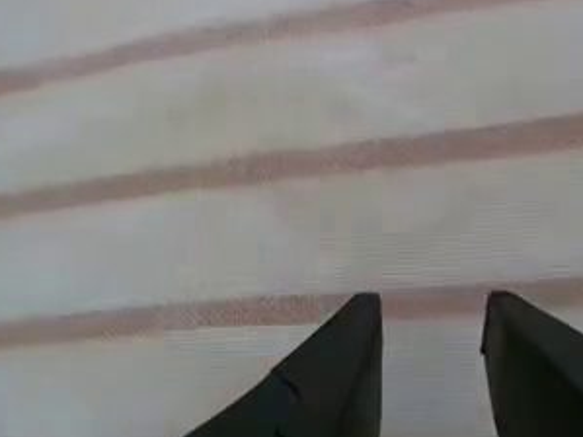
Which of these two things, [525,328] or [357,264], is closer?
[525,328]

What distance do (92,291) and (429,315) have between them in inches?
3.29

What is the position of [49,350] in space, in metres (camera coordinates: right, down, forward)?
(-0.060, 0.033, 0.165)

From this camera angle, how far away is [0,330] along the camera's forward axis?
17.1 centimetres

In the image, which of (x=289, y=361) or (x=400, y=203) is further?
(x=400, y=203)

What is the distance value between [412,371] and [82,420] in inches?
3.30

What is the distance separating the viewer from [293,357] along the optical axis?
79 mm

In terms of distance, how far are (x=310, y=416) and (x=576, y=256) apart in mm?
80

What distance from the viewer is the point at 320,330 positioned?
3.47 inches

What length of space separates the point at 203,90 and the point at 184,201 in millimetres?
27

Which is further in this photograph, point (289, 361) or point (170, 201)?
point (170, 201)

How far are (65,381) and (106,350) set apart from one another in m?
0.015

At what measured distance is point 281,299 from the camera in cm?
14.3

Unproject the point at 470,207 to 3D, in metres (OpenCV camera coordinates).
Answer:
(0.038, -0.002, 0.129)

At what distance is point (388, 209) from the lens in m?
0.135

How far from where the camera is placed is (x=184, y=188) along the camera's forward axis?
15.3 cm

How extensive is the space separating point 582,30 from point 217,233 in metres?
0.092

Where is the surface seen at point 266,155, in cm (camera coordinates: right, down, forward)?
(-0.5, -1.5, 14.7)

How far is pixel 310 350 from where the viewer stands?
0.268 feet

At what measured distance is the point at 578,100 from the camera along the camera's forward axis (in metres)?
0.124

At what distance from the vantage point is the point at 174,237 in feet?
0.500
